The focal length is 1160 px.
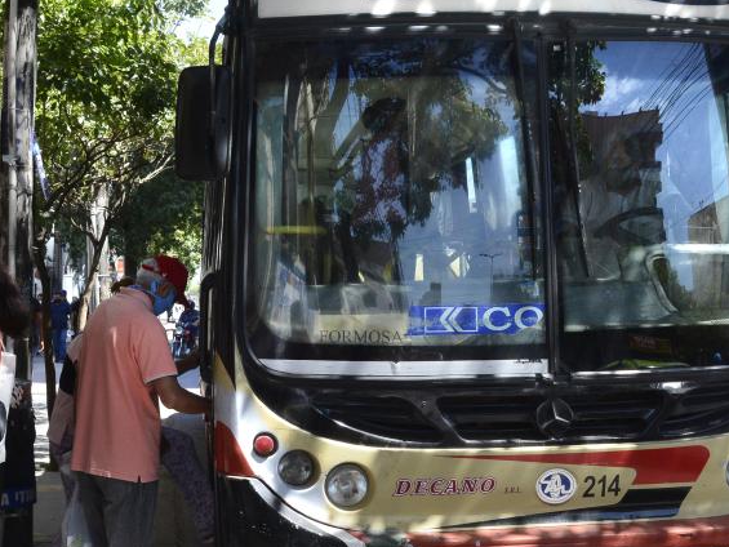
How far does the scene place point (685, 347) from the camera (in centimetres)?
480

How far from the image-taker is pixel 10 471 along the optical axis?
6.40m

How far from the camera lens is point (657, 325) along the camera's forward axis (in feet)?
15.8

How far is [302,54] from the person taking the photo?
188 inches

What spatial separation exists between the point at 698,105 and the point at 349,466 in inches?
84.6

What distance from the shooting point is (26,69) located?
7.57m

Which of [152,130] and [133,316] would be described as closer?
[133,316]

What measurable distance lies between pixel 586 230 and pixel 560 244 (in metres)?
0.13

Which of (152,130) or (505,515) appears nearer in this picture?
(505,515)

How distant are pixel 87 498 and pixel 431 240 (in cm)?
203

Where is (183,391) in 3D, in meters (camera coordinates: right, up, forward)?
(-0.81, -0.53, 5.21)

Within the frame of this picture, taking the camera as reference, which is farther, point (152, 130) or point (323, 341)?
point (152, 130)

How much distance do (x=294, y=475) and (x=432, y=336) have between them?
772 millimetres

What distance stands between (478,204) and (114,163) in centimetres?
1537

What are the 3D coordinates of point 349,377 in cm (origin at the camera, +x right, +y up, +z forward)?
(-6, -41, 454)

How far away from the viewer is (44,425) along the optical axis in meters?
14.3

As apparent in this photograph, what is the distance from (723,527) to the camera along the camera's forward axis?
471 cm

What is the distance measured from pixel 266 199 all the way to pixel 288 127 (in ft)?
1.02

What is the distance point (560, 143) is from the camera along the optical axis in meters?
4.83

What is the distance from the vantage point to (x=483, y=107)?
15.8 ft

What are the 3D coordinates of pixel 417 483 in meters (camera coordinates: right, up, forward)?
(0.21, -0.82, 4.54)
